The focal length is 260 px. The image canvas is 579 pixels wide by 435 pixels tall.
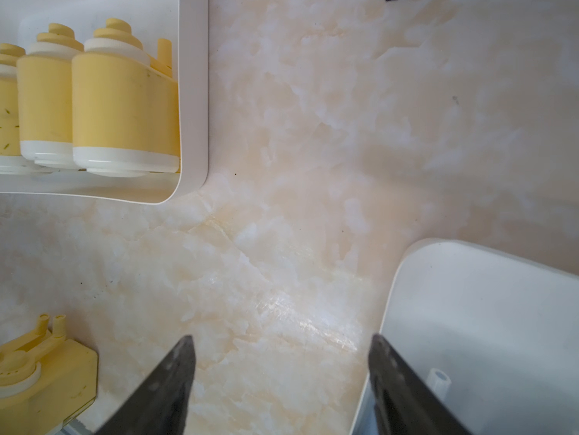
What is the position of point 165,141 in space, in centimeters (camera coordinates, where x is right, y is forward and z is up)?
(-8.3, 16.8, 4.7)

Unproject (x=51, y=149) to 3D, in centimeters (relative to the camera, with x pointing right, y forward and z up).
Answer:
(-14.9, 15.6, 4.0)

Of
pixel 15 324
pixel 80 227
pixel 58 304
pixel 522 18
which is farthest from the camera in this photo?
pixel 15 324

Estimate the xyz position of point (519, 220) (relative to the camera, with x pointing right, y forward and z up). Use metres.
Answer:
(0.136, 0.159, -0.001)

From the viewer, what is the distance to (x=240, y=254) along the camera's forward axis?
8.58 inches

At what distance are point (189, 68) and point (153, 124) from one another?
0.05 meters

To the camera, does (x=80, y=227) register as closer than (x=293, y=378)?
No

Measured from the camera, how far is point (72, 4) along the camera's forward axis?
0.25 metres

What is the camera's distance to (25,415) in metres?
0.22

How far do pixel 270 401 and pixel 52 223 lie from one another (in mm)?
297

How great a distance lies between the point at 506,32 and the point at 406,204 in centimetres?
10.6

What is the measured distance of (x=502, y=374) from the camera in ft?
0.55

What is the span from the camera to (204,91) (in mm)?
203

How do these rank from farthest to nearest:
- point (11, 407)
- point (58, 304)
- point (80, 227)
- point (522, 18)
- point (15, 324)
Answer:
point (15, 324) > point (58, 304) > point (80, 227) > point (11, 407) > point (522, 18)

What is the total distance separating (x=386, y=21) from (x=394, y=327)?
190 mm

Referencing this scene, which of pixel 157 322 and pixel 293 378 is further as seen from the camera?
pixel 157 322

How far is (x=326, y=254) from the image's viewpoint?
19.6cm

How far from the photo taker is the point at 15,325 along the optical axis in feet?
1.07

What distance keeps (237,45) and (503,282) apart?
0.785 ft

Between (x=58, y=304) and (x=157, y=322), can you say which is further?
(x=58, y=304)

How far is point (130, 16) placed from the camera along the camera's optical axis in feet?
0.75

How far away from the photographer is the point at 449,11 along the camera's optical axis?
15.7 cm
